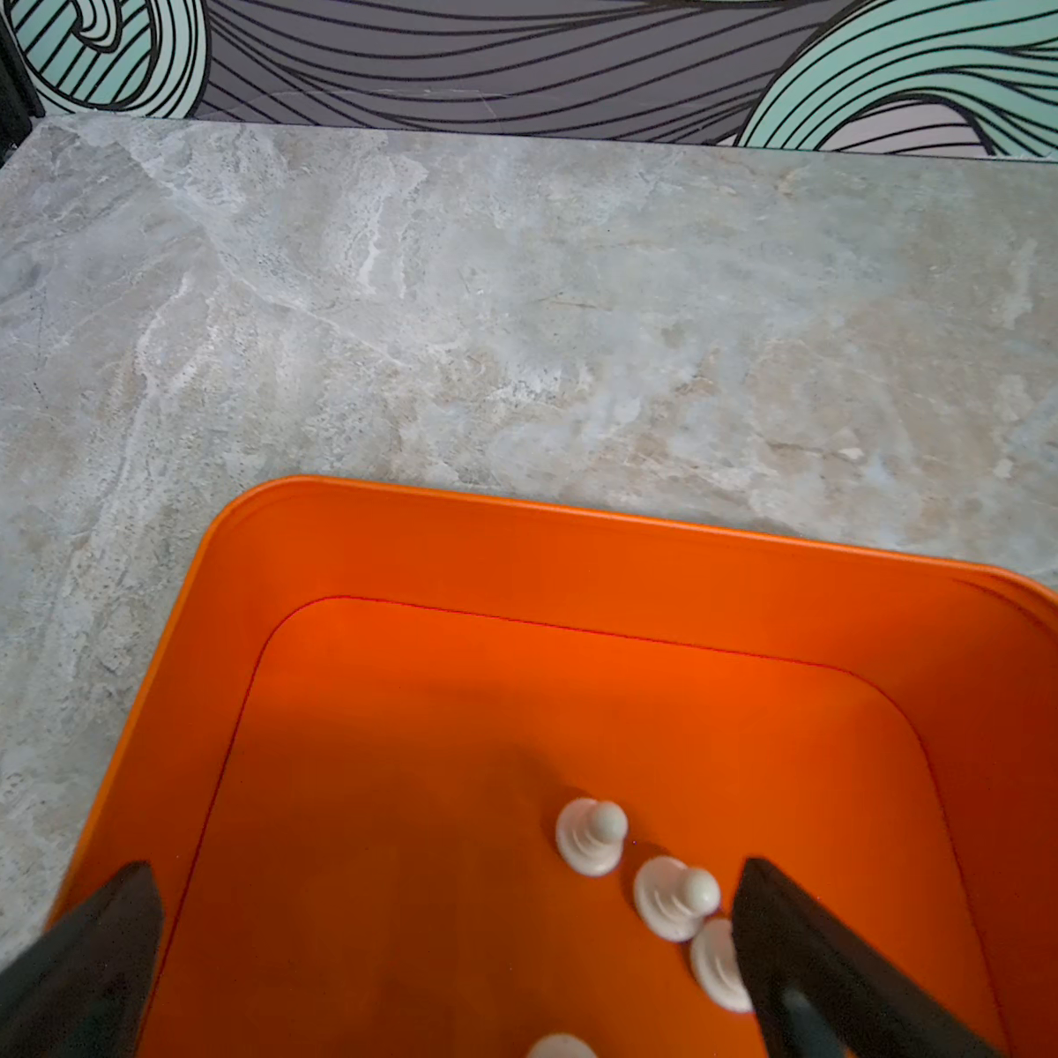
Out of the orange tray and the pawn at (589, 821), which one is the farther away? Tell me briefly. -> Farther: the orange tray
How wide is the pawn at (589, 821), for grasping purposes? Answer in a sentence. -> It measures about 0.6 in.
